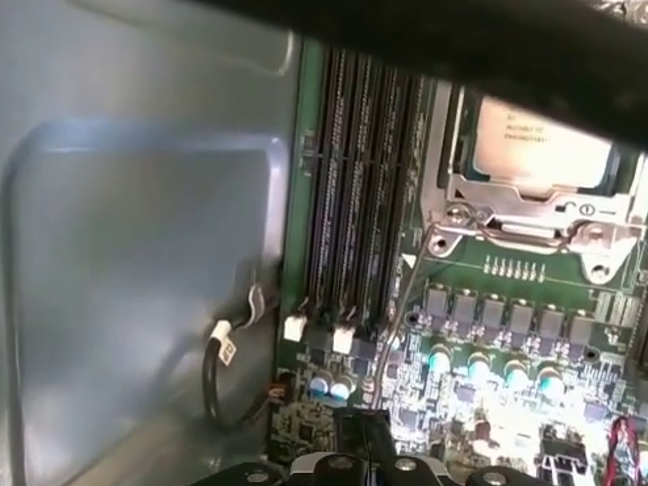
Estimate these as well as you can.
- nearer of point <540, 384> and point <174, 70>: point <174, 70>
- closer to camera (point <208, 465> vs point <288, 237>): point <208, 465>
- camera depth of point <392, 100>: 0.193 meters
